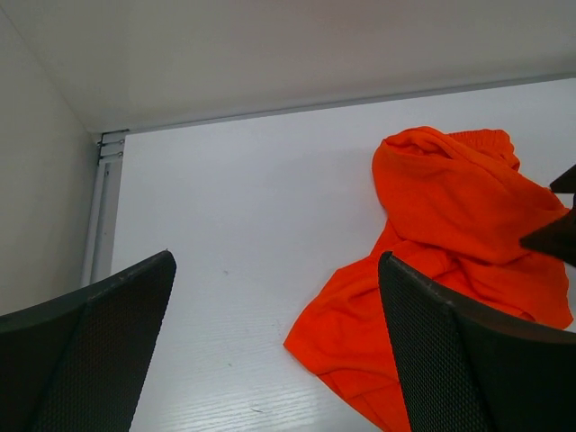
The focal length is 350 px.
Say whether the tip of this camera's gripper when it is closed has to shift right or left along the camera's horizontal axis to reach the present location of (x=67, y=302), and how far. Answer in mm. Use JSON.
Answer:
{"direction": "left", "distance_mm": 51}

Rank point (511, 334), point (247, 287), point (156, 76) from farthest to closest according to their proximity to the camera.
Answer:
1. point (156, 76)
2. point (247, 287)
3. point (511, 334)

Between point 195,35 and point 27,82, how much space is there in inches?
9.08

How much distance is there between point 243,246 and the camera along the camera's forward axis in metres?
0.492

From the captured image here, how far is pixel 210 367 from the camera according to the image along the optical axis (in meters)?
0.409

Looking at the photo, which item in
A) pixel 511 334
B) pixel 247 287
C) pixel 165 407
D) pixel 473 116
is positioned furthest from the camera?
pixel 473 116

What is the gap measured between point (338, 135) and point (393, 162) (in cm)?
14.0

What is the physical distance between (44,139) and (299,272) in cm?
39.4

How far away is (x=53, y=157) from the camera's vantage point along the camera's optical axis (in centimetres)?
49.8

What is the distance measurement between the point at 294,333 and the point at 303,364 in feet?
0.118

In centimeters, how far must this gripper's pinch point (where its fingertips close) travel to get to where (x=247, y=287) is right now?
32.2

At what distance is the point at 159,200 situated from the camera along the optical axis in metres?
0.539

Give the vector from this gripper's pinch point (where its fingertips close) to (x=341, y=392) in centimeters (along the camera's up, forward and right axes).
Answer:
(-17.5, 23.9, 6.5)

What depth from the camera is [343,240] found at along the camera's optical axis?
49.2 centimetres

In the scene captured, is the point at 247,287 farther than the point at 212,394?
Yes

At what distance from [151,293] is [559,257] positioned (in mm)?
347

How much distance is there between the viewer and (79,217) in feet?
1.779

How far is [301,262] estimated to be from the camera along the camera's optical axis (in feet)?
1.562

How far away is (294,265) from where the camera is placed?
0.474m

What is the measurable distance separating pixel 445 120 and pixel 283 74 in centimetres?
29.0

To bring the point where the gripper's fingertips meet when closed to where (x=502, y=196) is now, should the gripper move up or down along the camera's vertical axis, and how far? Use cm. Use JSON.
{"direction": "up", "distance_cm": 4.3}

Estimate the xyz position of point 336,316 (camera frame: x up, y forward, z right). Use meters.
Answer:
(-0.117, 0.428, 0.058)

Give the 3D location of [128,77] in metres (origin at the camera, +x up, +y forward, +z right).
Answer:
(0.217, 0.538, -0.245)

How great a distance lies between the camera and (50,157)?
0.492m

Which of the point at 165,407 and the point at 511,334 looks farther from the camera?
the point at 165,407

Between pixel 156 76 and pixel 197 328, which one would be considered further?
pixel 156 76

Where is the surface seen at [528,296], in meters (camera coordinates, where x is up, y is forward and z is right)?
(-0.092, 0.414, 0.285)
